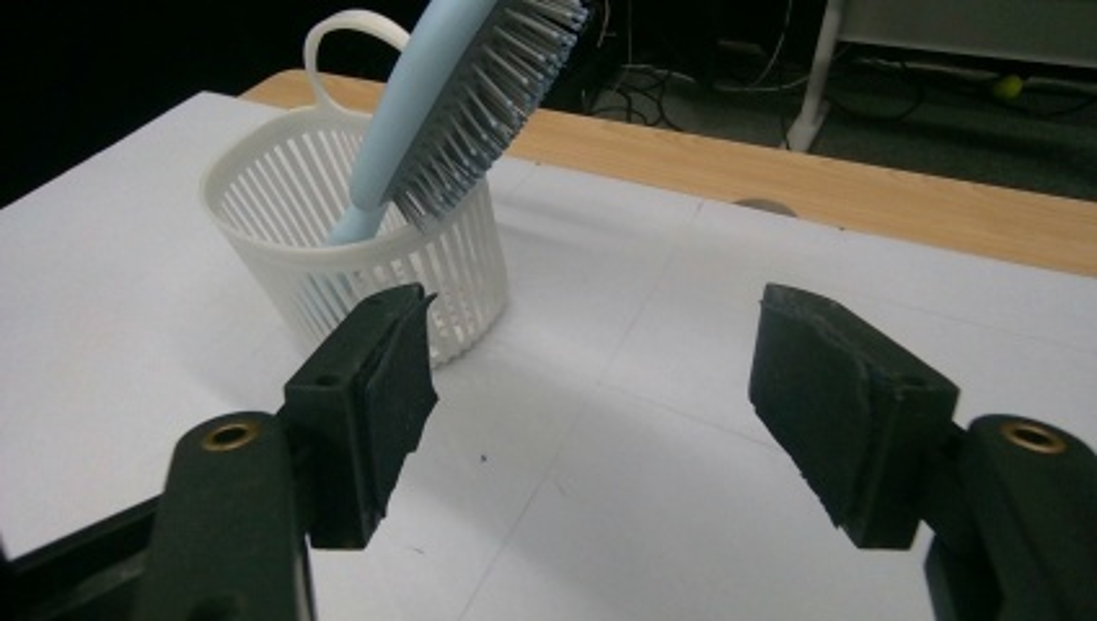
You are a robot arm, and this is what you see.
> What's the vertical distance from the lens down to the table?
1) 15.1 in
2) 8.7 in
2
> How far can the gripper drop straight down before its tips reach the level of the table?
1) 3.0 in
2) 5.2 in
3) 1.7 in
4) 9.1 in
2
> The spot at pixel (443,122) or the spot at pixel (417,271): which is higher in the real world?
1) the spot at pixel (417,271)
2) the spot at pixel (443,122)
2
